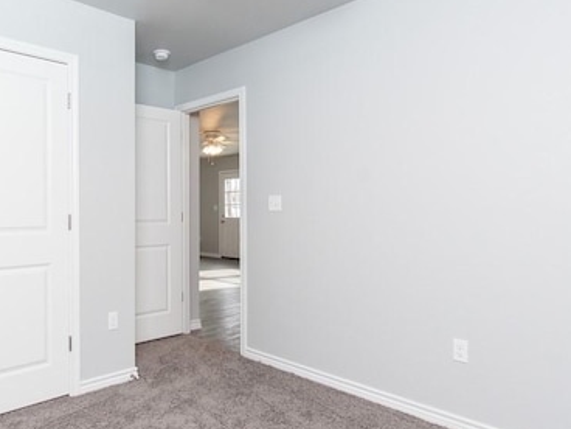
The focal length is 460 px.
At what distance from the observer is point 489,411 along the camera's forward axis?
2.49 meters

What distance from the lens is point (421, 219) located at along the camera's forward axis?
8.90 ft

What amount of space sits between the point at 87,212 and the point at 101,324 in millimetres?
724

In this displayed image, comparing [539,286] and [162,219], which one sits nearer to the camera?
[539,286]

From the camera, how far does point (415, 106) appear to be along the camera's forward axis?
2734 mm

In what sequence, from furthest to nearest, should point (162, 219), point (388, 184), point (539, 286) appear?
point (162, 219) → point (388, 184) → point (539, 286)

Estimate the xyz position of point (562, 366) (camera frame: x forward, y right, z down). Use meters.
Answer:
(2.31, 1.20, 0.67)

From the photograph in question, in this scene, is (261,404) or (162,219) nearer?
(261,404)

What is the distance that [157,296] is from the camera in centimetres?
395

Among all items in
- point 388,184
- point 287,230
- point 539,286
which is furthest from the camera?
point 287,230

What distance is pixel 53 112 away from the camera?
8.44ft

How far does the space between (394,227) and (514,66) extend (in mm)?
986

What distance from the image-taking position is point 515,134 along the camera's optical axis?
241cm

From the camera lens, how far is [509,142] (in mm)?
2427

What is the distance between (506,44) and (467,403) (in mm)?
1784

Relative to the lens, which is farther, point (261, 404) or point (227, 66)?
point (227, 66)

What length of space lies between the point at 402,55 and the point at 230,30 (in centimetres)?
123

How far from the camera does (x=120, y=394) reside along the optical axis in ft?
8.94

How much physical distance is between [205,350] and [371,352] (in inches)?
54.9

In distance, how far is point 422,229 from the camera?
2.71 meters

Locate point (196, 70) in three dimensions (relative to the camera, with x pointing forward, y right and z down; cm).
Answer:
(397, -79, -125)

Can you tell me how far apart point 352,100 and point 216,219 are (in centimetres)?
783

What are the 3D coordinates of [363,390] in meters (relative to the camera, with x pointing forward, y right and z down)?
(2.94, 0.45, 1.06)
